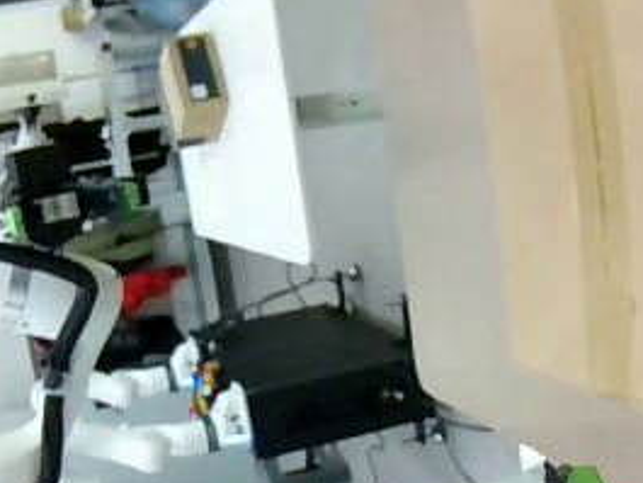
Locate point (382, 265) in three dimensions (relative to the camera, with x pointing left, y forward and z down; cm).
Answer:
(-21.9, 319.4, 8.6)

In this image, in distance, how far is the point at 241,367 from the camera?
2826mm

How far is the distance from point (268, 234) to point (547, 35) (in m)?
1.31

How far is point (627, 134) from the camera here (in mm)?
482

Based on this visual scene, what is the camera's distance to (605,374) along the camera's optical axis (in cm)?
53.5

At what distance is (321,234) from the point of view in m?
3.68

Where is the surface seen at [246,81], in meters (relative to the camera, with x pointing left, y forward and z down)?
(0.151, 1.789, -0.328)

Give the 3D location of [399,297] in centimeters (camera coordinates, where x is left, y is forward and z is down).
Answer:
(-27.5, 311.7, 19.5)

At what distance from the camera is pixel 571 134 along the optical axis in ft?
1.75

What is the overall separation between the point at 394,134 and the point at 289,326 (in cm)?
224.2

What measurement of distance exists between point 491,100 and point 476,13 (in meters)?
0.06

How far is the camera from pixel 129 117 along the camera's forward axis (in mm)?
4938

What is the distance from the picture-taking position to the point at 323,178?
11.701ft

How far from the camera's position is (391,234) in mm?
3084

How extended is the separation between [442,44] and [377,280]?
2387 millimetres

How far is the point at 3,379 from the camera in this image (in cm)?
552.2

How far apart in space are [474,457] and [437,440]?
0.28 m

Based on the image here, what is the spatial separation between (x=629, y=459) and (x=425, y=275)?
377 millimetres
